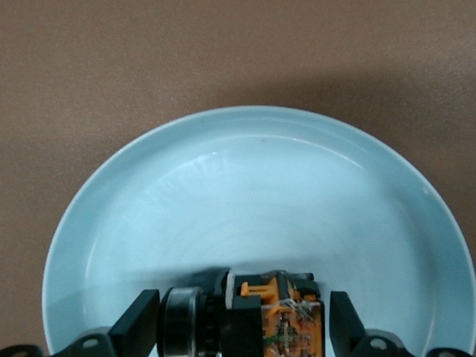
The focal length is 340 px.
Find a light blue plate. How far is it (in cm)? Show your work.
Location: (244, 188)
Opposite edges: (57, 228), (460, 232)
Size in pixels = √((460 - 57)² + (232 - 228)²) = 403 px
Actual size ≈ 16.2 cm
Depth = focal length × actual size / size in pixels = 340 × 16.2 / 403 = 13.7 cm
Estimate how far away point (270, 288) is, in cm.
14.4
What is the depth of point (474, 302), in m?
0.14
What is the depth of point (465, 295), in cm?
14.0
